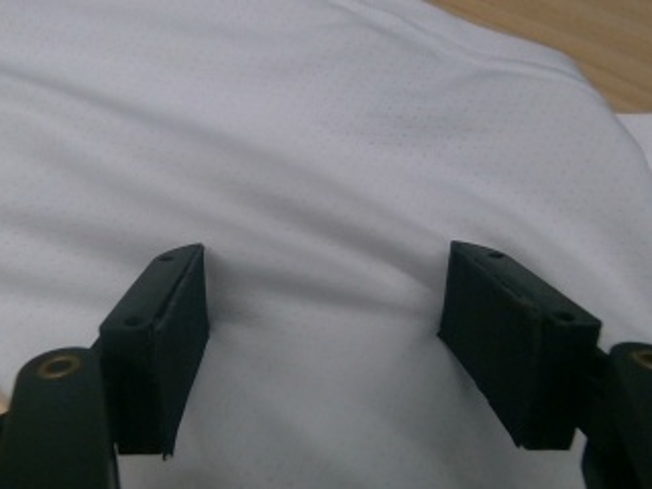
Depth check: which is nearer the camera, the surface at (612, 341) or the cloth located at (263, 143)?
surface at (612, 341)

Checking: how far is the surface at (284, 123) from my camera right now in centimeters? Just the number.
13.5

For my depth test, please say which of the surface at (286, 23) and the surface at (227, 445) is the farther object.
surface at (286, 23)

